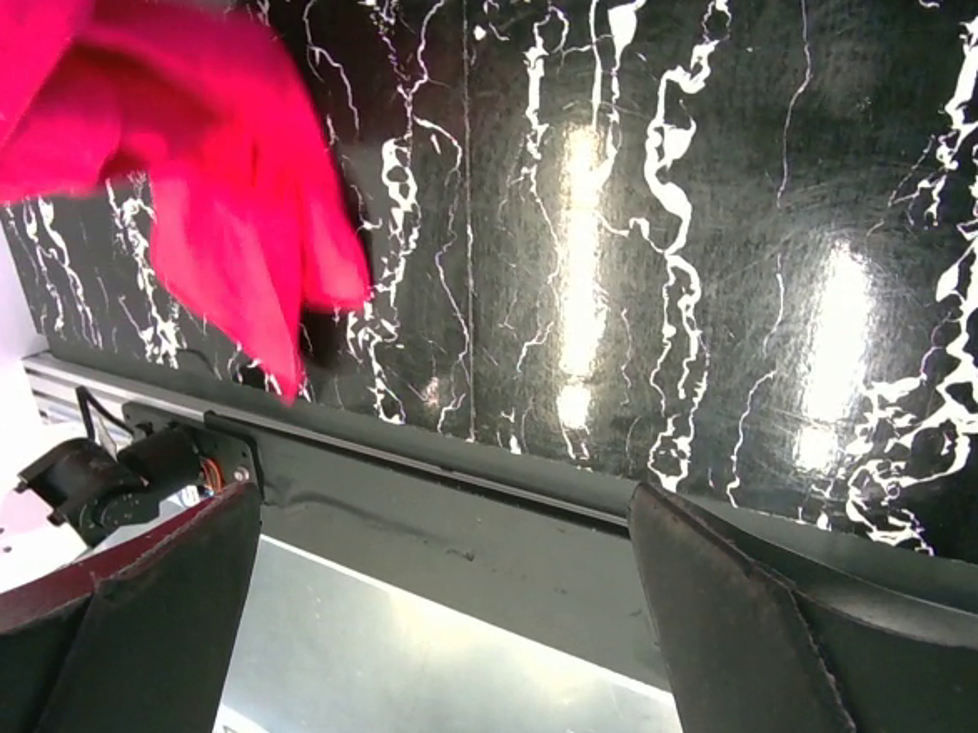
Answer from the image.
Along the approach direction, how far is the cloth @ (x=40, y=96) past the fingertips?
7.6 in.

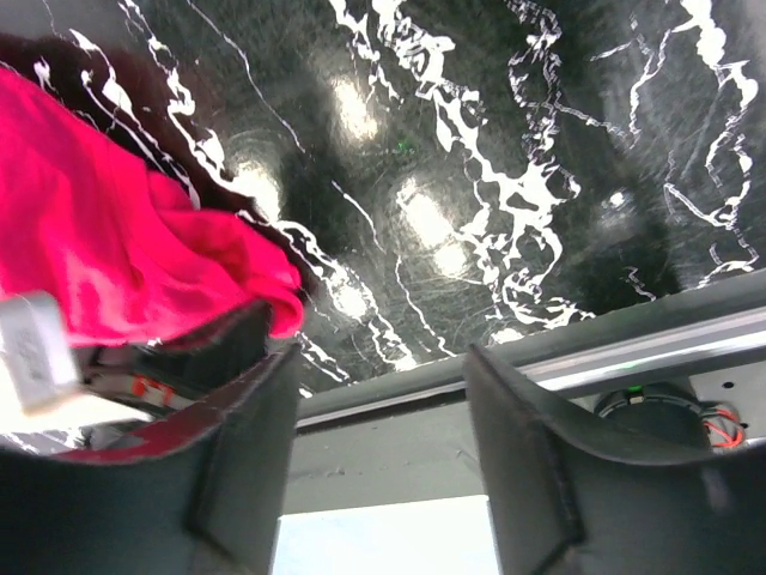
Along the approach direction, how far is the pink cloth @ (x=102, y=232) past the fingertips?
4.4 in.

